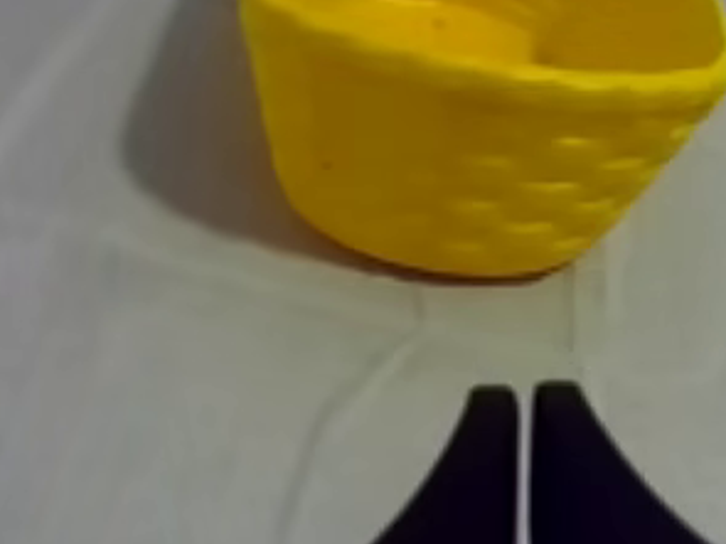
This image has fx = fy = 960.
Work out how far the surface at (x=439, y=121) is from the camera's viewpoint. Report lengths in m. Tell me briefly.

Somewhere near 0.313 meters.

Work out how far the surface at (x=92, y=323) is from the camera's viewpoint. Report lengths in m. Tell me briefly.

Somewhere near 0.350 meters.

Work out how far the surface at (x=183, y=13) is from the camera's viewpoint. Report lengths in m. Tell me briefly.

Somewhere near 0.502 meters.

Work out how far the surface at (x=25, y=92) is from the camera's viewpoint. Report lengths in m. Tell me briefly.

Somewhere near 0.439 meters.

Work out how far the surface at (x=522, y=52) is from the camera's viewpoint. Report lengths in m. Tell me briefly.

Somewhere near 0.507 meters.

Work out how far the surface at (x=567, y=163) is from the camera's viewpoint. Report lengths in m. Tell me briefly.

Somewhere near 0.330 meters.

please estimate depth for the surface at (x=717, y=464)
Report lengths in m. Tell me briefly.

Roughly 0.343 meters.

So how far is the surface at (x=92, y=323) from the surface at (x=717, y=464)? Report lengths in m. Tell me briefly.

Estimated: 0.244 meters.

